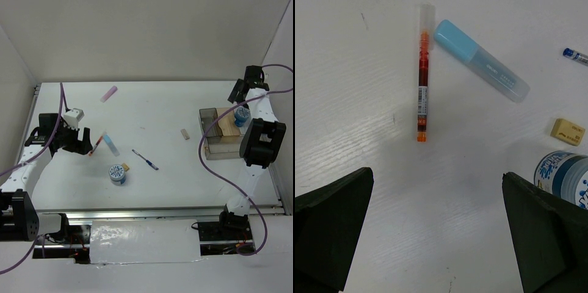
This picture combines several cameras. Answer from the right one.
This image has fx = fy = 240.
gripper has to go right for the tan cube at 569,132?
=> yes
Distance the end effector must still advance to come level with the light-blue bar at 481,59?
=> 14.8 centimeters
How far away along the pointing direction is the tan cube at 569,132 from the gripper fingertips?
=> 10.8 centimeters
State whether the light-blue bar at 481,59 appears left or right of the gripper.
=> right
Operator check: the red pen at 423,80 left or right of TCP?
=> left
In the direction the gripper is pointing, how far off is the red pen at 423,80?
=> 12.9 centimeters
